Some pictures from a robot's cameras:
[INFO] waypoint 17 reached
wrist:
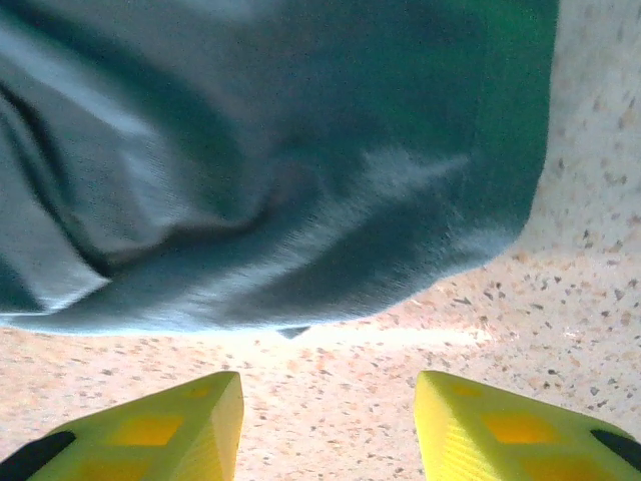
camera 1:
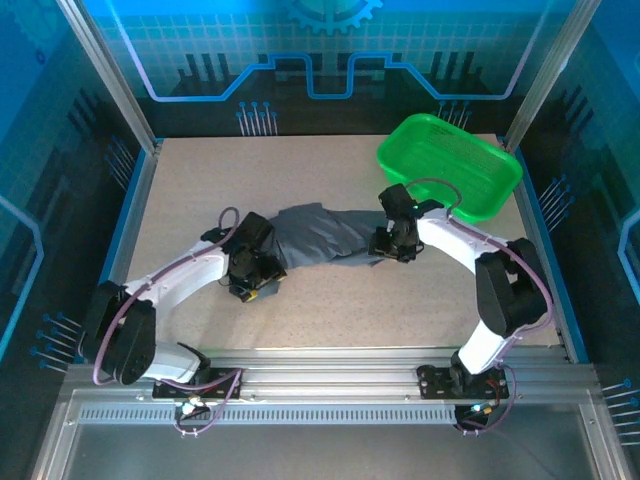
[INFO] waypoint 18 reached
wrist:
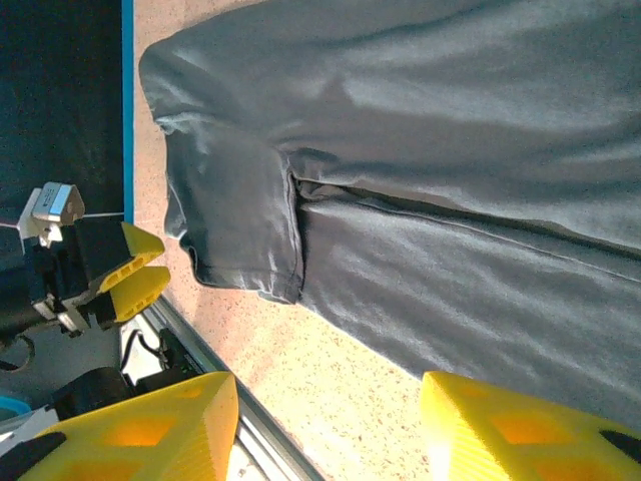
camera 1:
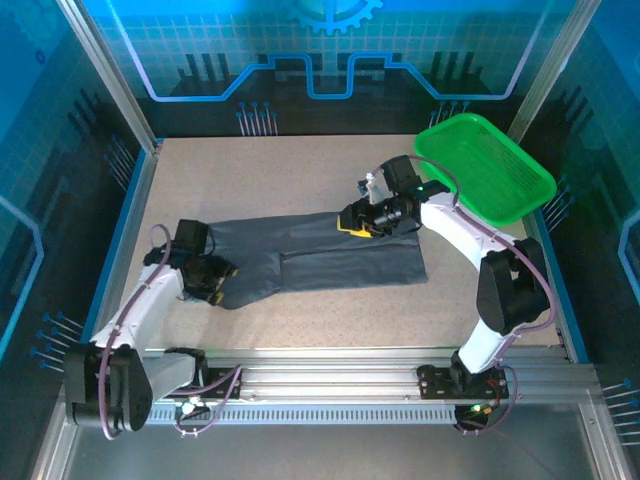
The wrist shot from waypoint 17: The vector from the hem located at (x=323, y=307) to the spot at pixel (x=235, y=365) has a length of 0.059m.
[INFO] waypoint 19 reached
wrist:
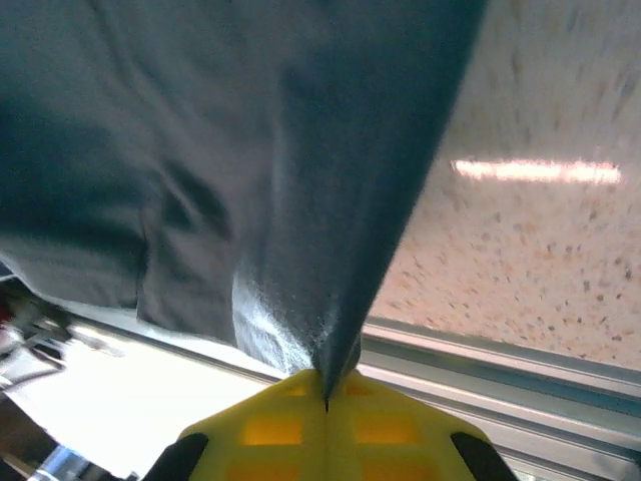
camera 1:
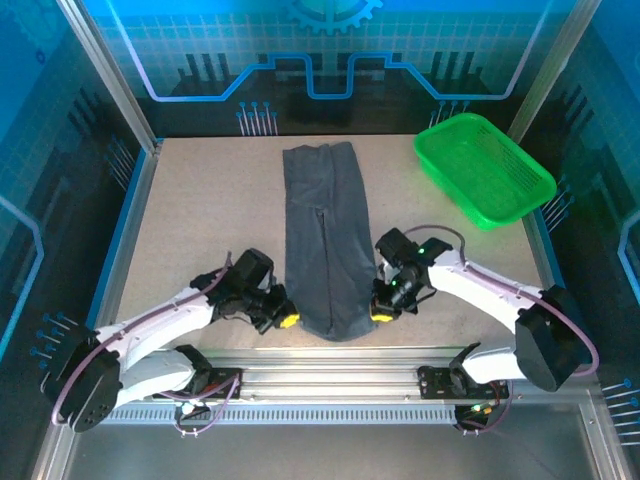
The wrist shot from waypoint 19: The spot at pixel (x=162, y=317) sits 0.209m from the camera.
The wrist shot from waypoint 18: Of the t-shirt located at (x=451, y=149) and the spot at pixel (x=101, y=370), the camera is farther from the spot at pixel (x=101, y=370).
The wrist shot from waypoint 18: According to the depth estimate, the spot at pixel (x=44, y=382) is 0.706m from the camera.
